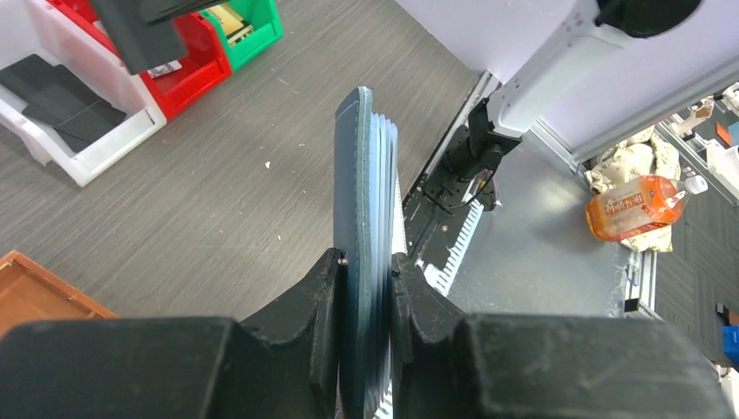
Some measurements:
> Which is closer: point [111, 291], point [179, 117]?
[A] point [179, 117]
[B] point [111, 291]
B
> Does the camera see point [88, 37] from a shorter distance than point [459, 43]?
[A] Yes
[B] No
A
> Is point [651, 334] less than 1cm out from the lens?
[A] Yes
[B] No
B
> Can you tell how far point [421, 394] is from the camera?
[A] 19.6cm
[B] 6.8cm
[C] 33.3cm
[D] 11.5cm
B
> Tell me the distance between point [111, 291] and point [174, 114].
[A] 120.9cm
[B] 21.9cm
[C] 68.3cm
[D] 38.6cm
B
